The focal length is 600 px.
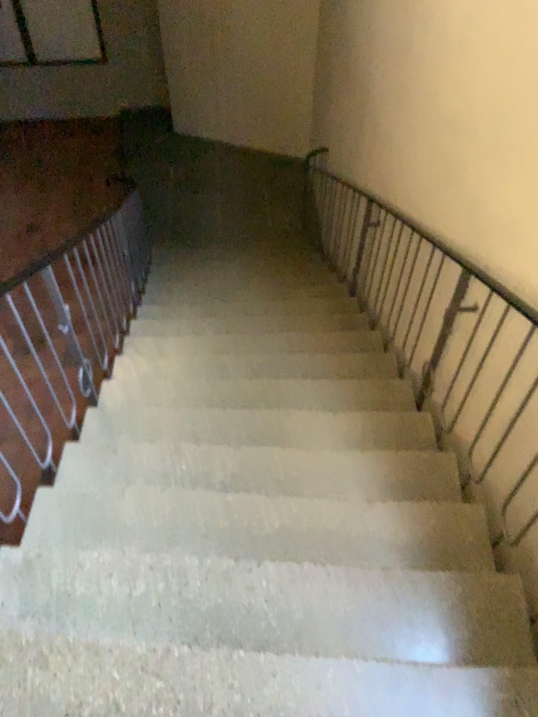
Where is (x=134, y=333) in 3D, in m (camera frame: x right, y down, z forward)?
(-0.86, -0.12, 3.89)

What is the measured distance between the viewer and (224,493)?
2268 millimetres

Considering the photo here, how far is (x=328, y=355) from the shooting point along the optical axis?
3561 mm

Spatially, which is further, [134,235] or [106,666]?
[134,235]

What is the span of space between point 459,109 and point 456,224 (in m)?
0.49

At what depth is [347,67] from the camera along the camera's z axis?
4945 millimetres

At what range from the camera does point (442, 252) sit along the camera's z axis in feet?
9.47

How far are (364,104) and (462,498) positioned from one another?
3.14 meters

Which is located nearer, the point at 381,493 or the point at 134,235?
the point at 381,493

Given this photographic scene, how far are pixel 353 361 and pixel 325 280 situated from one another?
5.13 feet

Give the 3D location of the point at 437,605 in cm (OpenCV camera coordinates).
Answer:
(50, 75, 178)

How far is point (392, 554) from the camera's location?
1.98 m

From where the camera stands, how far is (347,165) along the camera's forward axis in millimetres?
4973

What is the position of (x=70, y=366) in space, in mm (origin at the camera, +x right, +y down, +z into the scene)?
(-859, 69, 2609)

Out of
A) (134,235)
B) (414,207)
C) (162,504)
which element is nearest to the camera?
(162,504)

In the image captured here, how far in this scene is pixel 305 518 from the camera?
2.14 m

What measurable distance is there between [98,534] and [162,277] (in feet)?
10.4

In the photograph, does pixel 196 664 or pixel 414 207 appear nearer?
pixel 196 664

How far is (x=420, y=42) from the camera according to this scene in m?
3.08

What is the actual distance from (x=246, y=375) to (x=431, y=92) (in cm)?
171

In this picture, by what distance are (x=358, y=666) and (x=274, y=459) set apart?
1051 mm

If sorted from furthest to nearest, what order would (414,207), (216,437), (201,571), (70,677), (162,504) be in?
(414,207) > (216,437) > (162,504) > (201,571) > (70,677)

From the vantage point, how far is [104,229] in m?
3.41
